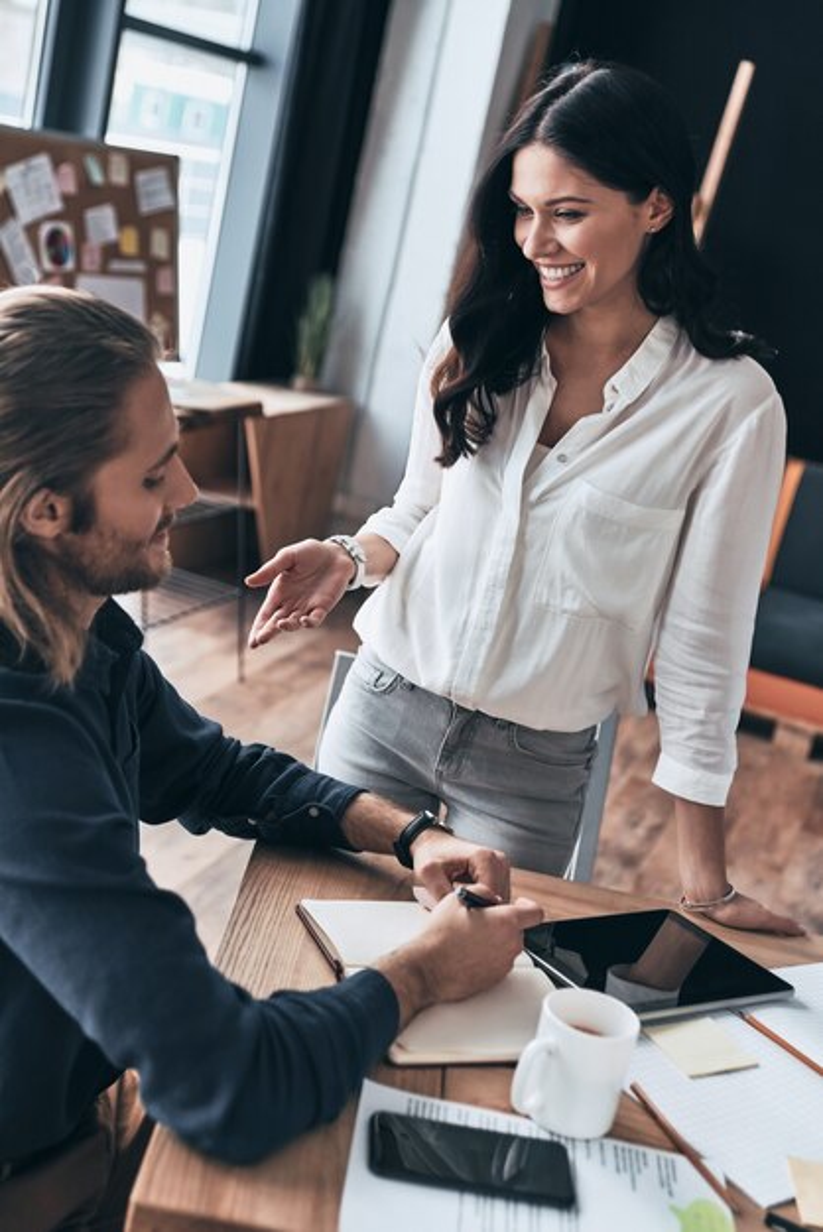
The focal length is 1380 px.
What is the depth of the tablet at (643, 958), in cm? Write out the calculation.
Edges: (526, 936), (794, 993)
Physical size across the line of sight ≈ 26.4 cm
Apparent size = √((794 - 526)² + (993 - 936)²) = 274 px
Depth = focal length × physical size / apparent size = 1380 × 26.4 / 274 = 133.0 cm
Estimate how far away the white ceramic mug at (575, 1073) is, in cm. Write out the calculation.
Edges: (597, 992), (553, 1133)
Physical size across the line of sight ≈ 11.2 cm
Apparent size = √((597 - 553)² + (1133 - 992)²) = 148 px
Depth = focal length × physical size / apparent size = 1380 × 11.2 / 148 = 104.4 cm
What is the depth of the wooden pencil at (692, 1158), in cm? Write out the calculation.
Edges: (630, 1088), (740, 1215)
Physical size across the line of sight ≈ 13.2 cm
Apparent size = √((740 - 630)² + (1215 - 1088)²) = 168 px
Depth = focal length × physical size / apparent size = 1380 × 13.2 / 168 = 108.4 cm
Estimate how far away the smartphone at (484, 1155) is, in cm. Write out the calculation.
Edges: (367, 1141), (574, 1178)
Physical size across the line of sight ≈ 15.4 cm
Apparent size = √((574 - 367)² + (1178 - 1141)²) = 210 px
Depth = focal length × physical size / apparent size = 1380 × 15.4 / 210 = 101.2 cm
